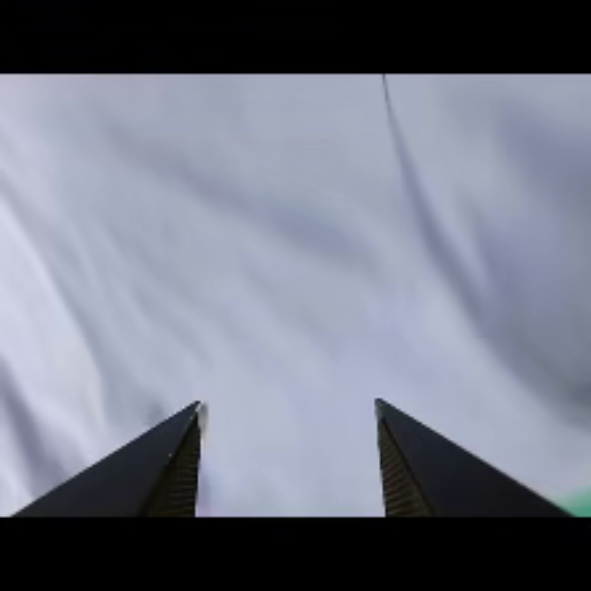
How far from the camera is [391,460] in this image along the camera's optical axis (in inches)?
5.74

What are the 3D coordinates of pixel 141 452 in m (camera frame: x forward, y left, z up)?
(0.131, 0.025, -0.027)

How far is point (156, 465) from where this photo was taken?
125 mm

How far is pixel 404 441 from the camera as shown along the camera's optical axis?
136 mm

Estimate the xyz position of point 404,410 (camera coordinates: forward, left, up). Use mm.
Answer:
(266, -65, -36)

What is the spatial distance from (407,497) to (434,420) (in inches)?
5.26

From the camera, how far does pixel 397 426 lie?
145 mm

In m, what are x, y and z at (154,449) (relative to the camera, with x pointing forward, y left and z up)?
(0.133, 0.022, -0.027)

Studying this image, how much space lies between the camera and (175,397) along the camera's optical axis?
0.33m

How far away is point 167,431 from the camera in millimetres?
144

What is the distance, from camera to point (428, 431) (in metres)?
0.14

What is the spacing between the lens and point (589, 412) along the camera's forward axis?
0.751 ft

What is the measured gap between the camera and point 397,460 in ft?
0.46
